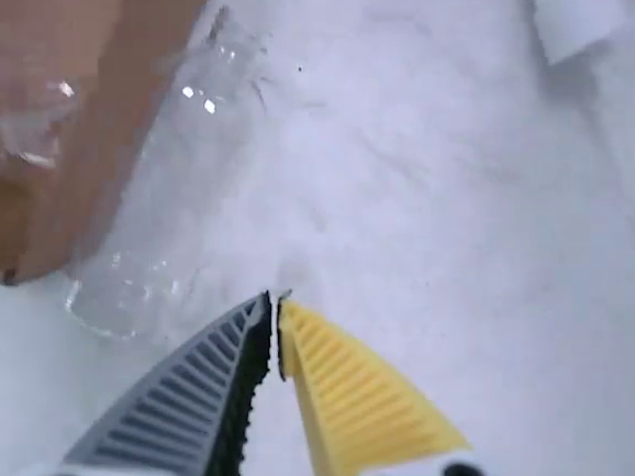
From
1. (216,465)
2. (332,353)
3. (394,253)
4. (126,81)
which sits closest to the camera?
(216,465)

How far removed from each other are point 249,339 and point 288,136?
95 millimetres

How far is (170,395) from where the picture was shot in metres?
0.093

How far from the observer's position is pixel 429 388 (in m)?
0.197

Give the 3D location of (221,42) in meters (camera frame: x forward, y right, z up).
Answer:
(0.183, -0.036, 0.072)

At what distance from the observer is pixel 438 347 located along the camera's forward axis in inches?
7.63

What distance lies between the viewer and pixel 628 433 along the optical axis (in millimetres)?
188

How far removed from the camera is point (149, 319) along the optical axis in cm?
20.8

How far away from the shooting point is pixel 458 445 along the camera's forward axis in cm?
8.4

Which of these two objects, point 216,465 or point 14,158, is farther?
point 14,158

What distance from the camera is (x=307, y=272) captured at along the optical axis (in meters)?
0.195

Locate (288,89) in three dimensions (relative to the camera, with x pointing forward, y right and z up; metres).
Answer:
(0.183, -0.011, 0.055)

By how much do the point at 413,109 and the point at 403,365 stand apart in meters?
0.098

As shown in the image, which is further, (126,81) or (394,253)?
(394,253)

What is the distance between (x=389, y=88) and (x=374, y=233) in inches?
2.10

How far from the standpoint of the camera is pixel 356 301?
195mm

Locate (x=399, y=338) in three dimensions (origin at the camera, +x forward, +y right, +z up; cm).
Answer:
(19.5, 3.2, -3.9)

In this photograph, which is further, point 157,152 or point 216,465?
point 157,152

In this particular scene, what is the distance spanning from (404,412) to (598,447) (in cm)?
14.1

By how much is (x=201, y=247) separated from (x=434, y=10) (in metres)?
0.123

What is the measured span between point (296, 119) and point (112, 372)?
0.439 ft

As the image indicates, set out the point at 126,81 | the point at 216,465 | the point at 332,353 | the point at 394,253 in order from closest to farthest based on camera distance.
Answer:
the point at 216,465 < the point at 332,353 < the point at 126,81 < the point at 394,253

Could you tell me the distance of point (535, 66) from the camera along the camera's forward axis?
0.565 ft
